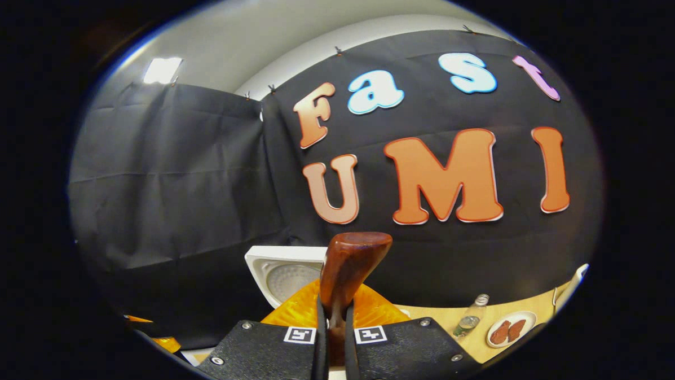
Q: Under 4 centimetres from the camera, the wooden spoon @ 348,267?
A: no
Q: Please determine how far apart point 314,143 and the wooden spoon @ 348,267 are.
A: approx. 76.4 centimetres
Q: What is the true 3D distance from point 337,177 to point 477,154?
A: approx. 51.1 centimetres
